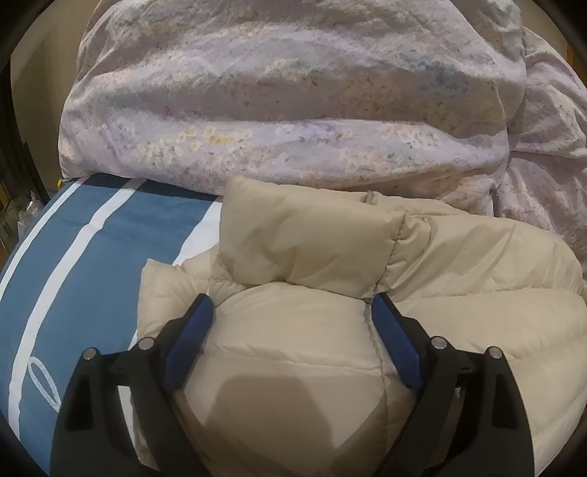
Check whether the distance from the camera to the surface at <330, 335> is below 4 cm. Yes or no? No.
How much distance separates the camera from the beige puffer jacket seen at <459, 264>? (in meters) Around 0.110 m.
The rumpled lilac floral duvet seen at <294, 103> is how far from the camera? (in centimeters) Around 15.3 cm.
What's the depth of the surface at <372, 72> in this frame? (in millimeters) Around 126 mm.
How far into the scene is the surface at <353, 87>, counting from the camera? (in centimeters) Around 13.8 cm.
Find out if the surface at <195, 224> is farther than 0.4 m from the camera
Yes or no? No.
